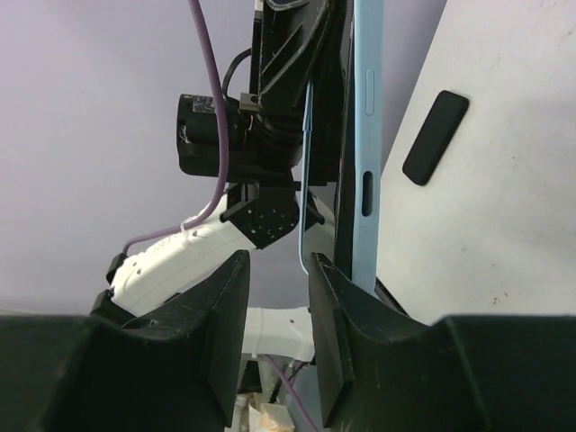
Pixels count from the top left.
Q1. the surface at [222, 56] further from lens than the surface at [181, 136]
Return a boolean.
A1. True

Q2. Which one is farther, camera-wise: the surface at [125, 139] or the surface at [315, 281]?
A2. The more distant is the surface at [125, 139].

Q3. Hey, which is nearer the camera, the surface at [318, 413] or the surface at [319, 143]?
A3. The closer one is the surface at [319, 143].

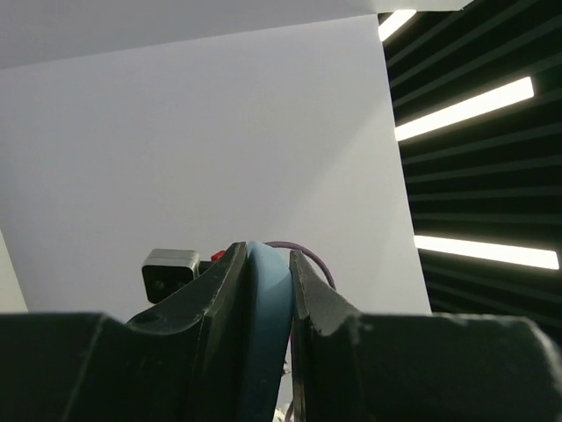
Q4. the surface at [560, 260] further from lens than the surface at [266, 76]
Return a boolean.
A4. True

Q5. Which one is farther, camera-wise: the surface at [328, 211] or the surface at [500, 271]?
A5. The more distant is the surface at [500, 271].

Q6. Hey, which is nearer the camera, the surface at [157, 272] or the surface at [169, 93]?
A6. The closer one is the surface at [157, 272].

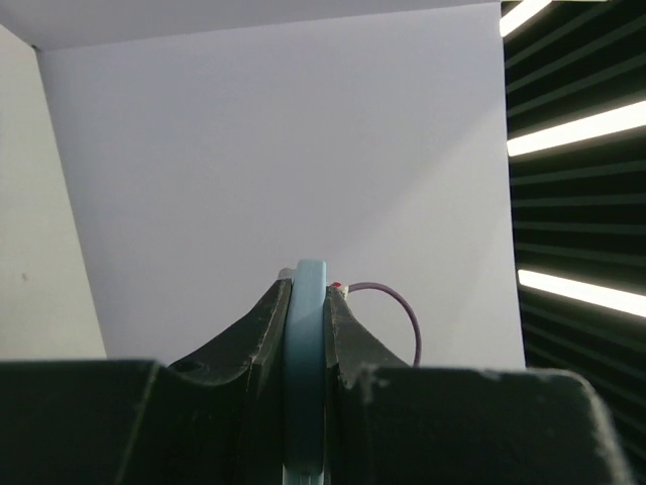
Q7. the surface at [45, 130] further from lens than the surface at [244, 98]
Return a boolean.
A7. False

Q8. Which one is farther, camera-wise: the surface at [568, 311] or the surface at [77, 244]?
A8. The more distant is the surface at [568, 311].

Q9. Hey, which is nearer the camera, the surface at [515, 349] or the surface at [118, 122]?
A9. The closer one is the surface at [118, 122].

